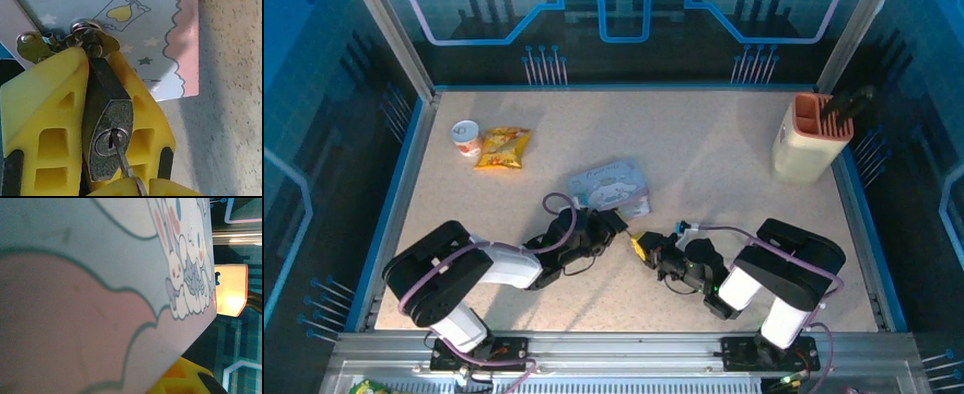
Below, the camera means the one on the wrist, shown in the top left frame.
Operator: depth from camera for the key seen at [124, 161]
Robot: 11.7 cm
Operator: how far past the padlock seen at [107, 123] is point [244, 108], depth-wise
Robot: 9.1 cm
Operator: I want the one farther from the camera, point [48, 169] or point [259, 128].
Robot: point [259, 128]
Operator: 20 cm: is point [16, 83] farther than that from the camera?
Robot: no
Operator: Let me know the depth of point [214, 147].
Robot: 28.8 cm
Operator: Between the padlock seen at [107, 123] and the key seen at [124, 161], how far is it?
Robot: 1.4 cm
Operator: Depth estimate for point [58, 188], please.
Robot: 12.4 cm
